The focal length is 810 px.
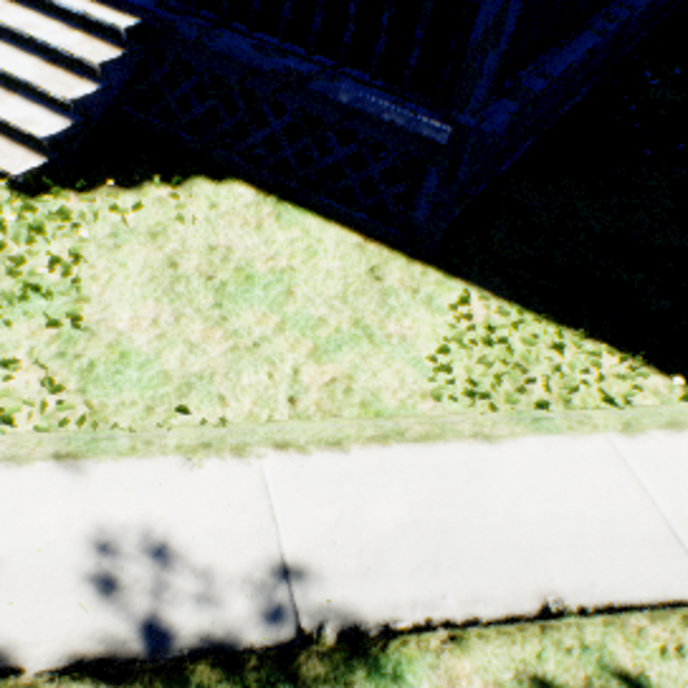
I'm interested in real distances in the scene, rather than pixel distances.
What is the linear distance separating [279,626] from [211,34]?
15.0ft

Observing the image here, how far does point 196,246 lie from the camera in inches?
237

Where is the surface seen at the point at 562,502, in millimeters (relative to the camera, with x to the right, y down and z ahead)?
(1194, 906, 4671)

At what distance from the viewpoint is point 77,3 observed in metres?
6.52

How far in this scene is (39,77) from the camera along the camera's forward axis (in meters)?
6.31

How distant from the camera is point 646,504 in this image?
4808 mm

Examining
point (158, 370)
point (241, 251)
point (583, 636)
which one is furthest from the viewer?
point (241, 251)

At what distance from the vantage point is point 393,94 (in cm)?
602

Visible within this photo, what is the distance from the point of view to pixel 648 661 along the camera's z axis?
397 centimetres

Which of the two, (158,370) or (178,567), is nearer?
(178,567)

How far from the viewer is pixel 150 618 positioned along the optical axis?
11.5 ft

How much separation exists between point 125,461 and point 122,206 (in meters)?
2.72

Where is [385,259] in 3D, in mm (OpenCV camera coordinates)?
(276, -626, 6407)

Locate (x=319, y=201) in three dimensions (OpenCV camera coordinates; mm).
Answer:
(-242, -1139, 6761)

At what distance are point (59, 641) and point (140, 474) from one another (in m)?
1.03

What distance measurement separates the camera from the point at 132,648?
133 inches

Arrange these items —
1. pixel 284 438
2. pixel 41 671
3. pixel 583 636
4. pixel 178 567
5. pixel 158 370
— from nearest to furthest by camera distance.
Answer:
pixel 41 671 < pixel 178 567 < pixel 583 636 < pixel 284 438 < pixel 158 370

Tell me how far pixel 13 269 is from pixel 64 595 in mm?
2585

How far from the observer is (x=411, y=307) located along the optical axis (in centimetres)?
599

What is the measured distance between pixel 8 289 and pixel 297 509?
99.5 inches

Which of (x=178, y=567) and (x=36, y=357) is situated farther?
(x=36, y=357)

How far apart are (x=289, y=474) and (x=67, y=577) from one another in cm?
132

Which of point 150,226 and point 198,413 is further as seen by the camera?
point 150,226
